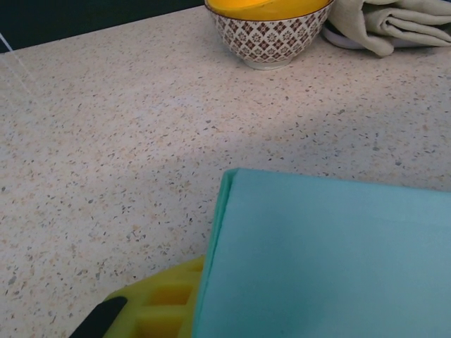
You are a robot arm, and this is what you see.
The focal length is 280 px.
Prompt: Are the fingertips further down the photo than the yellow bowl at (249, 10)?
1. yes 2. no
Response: 1. yes

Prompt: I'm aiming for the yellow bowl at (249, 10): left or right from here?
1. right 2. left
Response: 1. right

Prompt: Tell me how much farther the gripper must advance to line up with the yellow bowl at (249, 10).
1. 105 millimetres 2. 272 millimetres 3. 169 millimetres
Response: 3. 169 millimetres

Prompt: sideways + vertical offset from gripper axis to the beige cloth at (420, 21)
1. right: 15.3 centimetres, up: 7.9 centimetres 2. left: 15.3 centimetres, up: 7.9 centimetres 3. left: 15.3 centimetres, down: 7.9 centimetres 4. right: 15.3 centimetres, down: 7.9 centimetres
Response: 1. right: 15.3 centimetres, up: 7.9 centimetres

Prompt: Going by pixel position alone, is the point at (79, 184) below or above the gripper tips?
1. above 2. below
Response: 1. above

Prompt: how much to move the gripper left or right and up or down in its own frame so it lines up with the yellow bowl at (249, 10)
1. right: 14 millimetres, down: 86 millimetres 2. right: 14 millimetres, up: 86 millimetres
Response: 2. right: 14 millimetres, up: 86 millimetres

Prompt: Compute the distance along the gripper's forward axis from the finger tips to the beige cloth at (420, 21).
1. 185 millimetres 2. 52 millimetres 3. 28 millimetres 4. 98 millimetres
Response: 1. 185 millimetres

